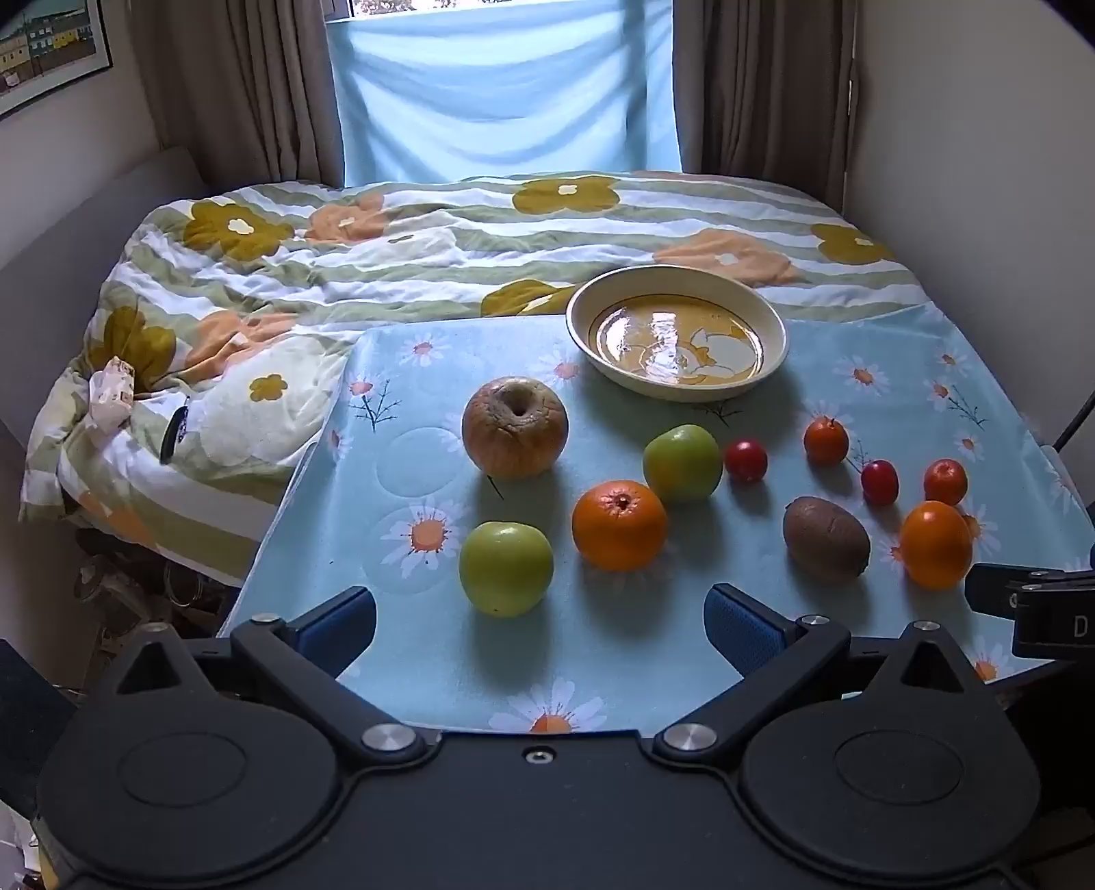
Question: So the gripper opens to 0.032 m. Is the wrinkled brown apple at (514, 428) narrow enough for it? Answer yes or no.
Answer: no

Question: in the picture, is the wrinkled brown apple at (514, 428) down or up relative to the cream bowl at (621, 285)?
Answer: down

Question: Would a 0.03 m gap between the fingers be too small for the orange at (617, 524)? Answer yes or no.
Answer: yes

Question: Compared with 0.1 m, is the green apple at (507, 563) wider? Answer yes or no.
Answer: no

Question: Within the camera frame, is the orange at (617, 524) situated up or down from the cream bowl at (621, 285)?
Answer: down

